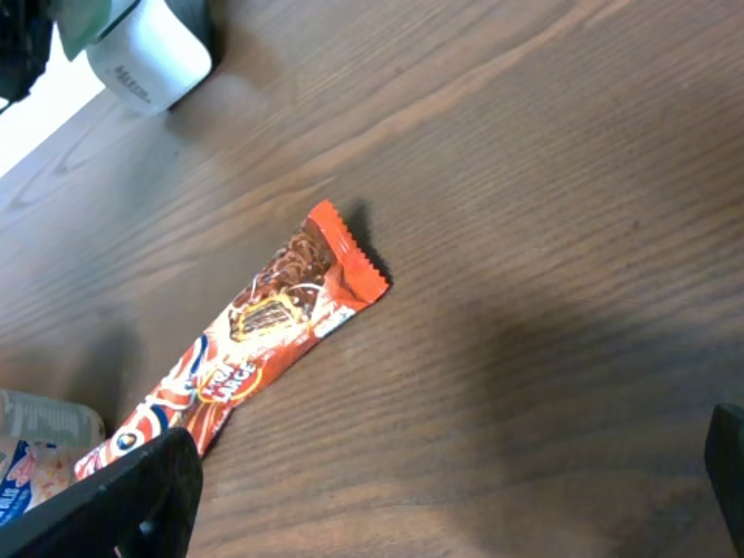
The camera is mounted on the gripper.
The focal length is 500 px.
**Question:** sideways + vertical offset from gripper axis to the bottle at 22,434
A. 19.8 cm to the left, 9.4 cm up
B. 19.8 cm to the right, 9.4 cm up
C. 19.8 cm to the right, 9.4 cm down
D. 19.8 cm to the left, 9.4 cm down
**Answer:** D

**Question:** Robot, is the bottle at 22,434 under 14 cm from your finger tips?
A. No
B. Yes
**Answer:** A

